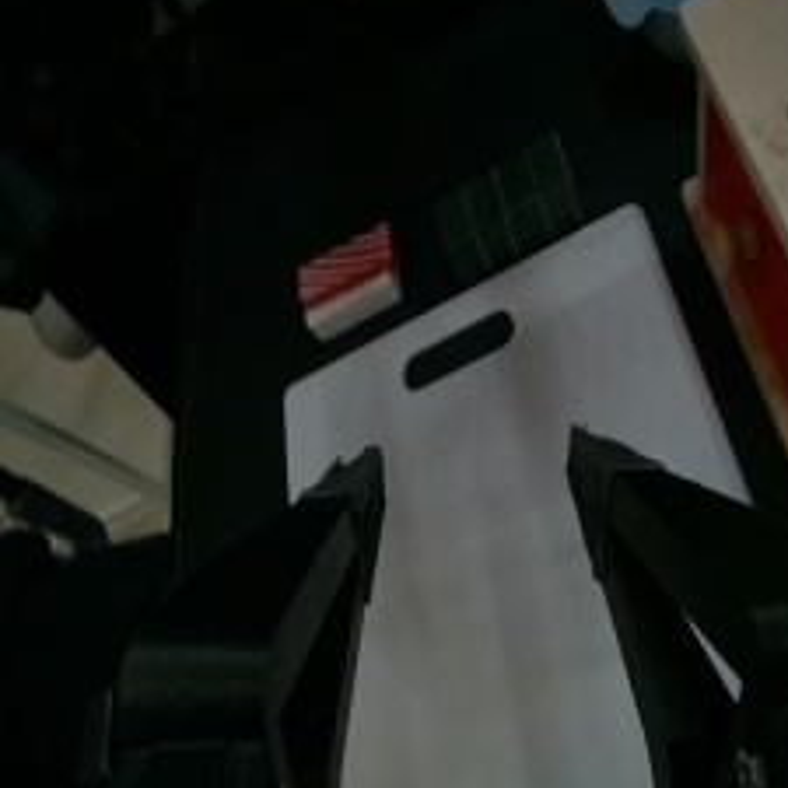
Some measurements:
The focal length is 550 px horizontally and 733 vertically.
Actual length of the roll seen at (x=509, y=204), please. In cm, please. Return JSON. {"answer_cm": 9.3}
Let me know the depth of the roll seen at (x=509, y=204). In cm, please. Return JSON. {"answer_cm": 37.3}
